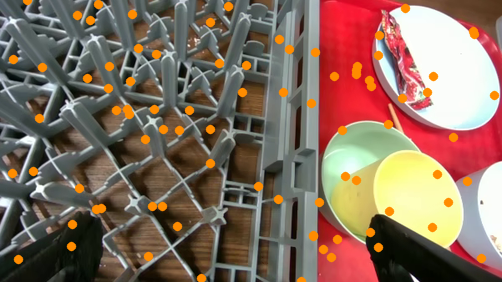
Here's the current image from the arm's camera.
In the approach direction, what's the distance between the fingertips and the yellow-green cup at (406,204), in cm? 10.9 cm.
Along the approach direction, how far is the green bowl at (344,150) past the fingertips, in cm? 19.0 cm.
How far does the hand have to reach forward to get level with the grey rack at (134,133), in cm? 16.9 cm.
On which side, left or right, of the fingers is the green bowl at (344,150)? Right.
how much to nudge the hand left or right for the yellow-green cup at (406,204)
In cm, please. Right by 14.7 cm.
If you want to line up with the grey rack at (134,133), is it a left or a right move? Left.
